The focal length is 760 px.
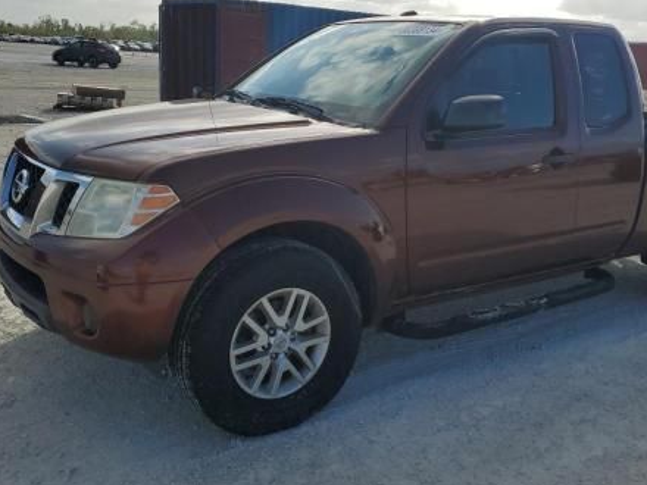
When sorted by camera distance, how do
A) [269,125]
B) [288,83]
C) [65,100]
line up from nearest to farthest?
[269,125] → [288,83] → [65,100]

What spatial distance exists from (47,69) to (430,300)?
35039 mm

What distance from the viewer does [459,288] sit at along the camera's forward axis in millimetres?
3902

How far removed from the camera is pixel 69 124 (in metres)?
3.81

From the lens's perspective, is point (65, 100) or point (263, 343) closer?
point (263, 343)

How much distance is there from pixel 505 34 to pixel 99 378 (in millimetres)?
2726

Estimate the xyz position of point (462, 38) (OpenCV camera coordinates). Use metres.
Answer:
(0.71, -1.04, 3.79)

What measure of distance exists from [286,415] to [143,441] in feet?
1.98

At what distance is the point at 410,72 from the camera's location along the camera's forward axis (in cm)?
367

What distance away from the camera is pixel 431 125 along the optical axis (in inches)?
141

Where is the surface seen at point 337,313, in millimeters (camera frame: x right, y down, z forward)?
(63, 314, 3362)

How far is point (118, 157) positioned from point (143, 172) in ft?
0.63

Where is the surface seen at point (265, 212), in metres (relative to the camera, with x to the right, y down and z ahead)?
(-0.24, -0.12, 3.10)

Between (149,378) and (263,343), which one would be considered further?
(149,378)

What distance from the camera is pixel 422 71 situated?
3.64 meters

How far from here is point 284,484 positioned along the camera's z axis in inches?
118

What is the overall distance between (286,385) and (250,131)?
45.0 inches

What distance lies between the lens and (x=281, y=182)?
3.17 meters

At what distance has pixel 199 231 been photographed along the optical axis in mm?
2985

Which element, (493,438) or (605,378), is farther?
(605,378)

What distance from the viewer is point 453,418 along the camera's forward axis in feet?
11.5

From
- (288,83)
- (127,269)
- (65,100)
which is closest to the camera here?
(127,269)

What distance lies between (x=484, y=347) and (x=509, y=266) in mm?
555
